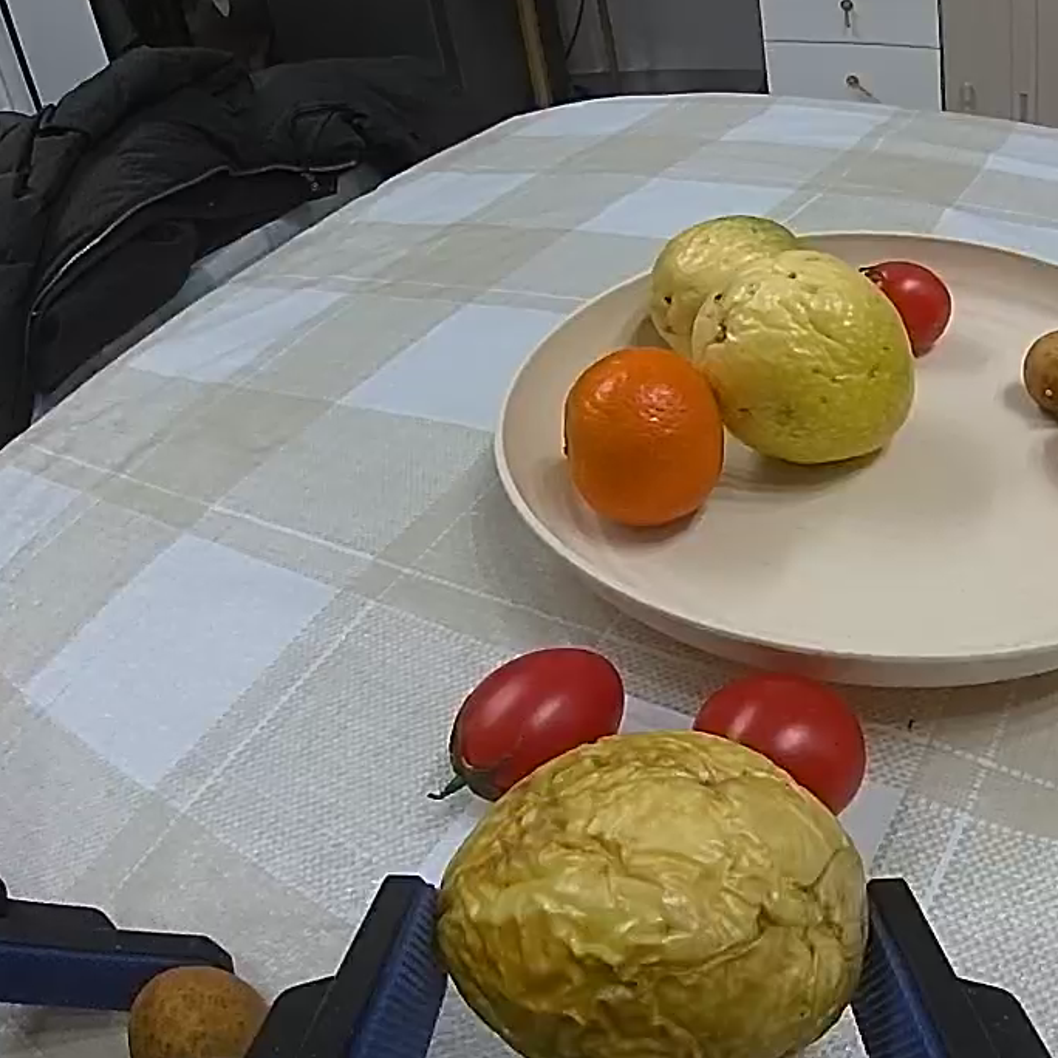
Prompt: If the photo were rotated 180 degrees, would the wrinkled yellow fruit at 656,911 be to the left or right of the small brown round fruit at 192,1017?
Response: Left

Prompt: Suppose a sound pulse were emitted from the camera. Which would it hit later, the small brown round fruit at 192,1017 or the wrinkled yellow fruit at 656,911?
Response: The small brown round fruit

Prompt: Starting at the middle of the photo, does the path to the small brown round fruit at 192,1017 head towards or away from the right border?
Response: Away from

